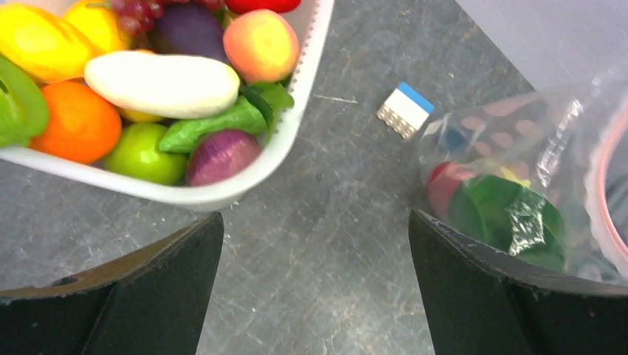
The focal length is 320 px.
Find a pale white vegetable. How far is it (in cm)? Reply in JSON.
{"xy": [179, 86], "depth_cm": 28.4}
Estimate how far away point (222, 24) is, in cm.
38.9
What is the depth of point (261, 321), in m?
0.363
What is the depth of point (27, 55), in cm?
25.4
